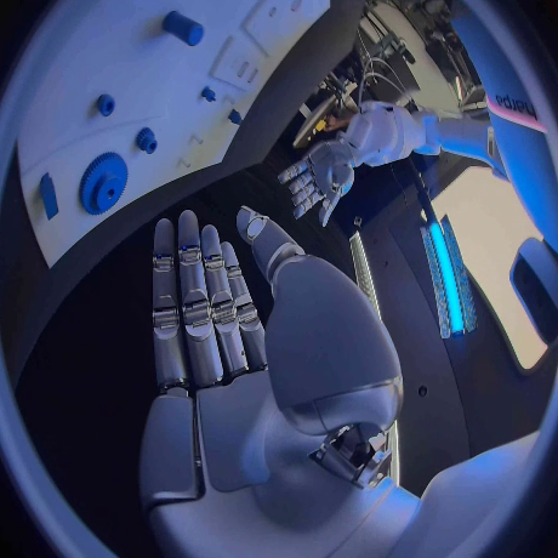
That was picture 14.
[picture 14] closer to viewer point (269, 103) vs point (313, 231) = point (269, 103)
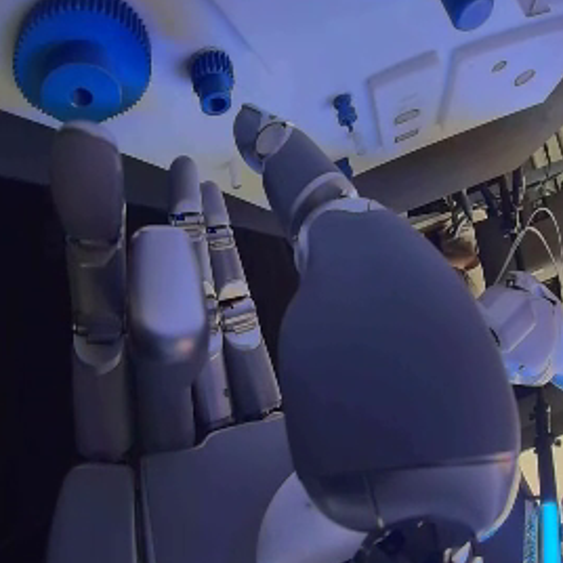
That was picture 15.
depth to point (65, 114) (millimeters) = 92
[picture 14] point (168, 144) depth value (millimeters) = 171
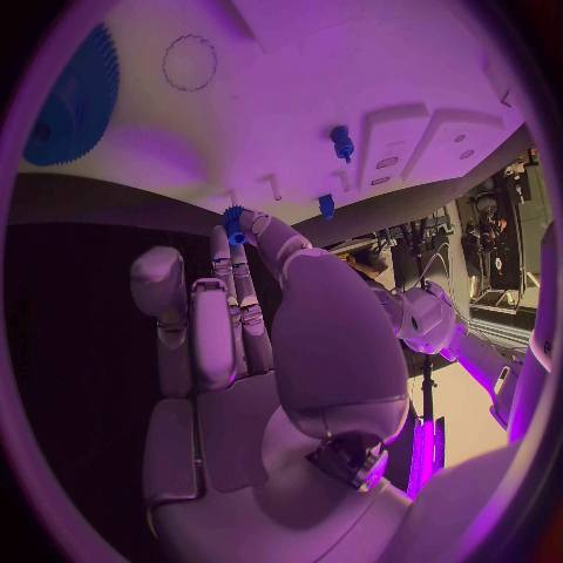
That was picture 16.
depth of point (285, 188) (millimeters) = 159
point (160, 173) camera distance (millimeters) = 85
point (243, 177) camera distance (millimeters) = 125
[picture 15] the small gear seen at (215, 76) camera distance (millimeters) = 119
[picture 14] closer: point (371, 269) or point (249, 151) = point (249, 151)
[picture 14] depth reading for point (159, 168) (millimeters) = 187
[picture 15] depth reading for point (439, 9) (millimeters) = 110
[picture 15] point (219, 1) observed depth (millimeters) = 83
